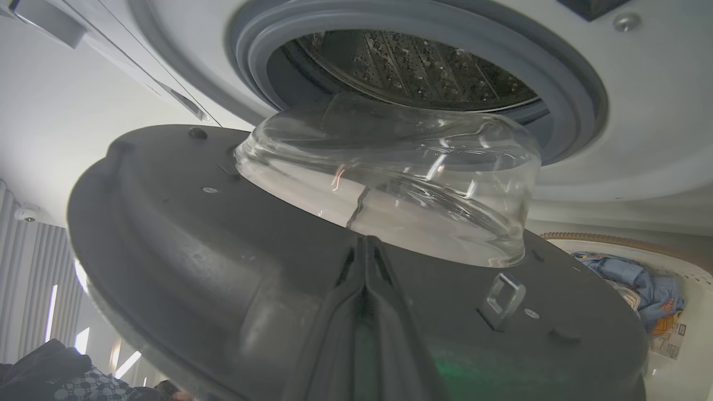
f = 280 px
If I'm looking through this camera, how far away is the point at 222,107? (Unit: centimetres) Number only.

33.3

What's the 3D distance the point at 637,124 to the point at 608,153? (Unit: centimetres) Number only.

5.7

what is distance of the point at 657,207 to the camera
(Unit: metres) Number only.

0.248

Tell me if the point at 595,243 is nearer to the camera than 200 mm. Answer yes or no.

No

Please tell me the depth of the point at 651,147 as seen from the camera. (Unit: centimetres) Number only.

16.8

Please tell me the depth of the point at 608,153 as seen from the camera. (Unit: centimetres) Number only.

19.8

